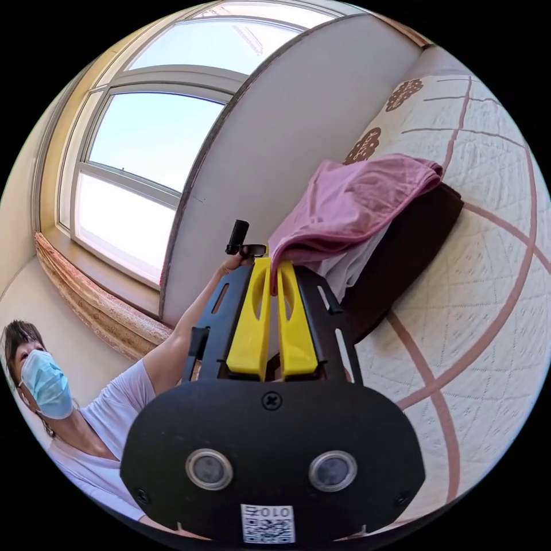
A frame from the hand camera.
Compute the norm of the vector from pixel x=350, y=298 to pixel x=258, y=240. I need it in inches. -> 20.3 in
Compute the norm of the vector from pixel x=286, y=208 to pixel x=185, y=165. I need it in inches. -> 23.4 in
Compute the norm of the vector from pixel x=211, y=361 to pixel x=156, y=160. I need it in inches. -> 42.1 in
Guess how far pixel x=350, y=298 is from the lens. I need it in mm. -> 204 mm
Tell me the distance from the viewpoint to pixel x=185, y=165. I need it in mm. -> 614 mm
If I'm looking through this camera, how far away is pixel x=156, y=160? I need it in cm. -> 57.6 cm
